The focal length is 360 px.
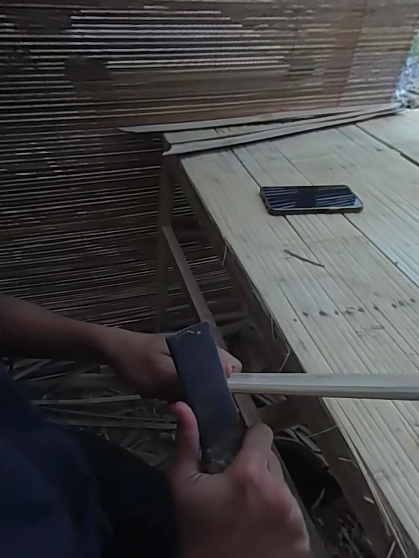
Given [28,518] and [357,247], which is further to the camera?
[357,247]

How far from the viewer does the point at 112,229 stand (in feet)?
3.253

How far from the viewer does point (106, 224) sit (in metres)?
0.976

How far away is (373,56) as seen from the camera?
0.901 m

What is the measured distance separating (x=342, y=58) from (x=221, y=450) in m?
0.962

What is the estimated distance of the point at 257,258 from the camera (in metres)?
0.499

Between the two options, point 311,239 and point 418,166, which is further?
point 418,166

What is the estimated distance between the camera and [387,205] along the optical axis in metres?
0.641

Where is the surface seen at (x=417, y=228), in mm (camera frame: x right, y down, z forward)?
(344, -83, 591)

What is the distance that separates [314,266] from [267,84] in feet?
1.903

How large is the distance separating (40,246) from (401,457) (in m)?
0.938

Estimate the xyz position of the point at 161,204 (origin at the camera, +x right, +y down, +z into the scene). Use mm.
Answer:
(-130, -205, 975)

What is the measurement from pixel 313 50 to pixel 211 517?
960 mm

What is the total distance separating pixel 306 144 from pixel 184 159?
0.293 m

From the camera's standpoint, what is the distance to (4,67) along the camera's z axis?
697 mm

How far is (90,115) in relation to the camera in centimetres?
78.4

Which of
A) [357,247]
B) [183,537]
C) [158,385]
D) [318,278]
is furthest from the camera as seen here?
[357,247]

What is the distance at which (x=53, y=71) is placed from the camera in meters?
0.720

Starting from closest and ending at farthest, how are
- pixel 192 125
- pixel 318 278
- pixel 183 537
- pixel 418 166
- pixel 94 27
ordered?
1. pixel 183 537
2. pixel 318 278
3. pixel 94 27
4. pixel 418 166
5. pixel 192 125

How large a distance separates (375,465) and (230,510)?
142mm

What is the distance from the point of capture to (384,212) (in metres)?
0.622

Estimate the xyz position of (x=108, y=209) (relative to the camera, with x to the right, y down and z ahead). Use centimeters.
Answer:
(-26.7, -18.4, 94.8)

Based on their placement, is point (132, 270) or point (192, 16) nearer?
point (192, 16)
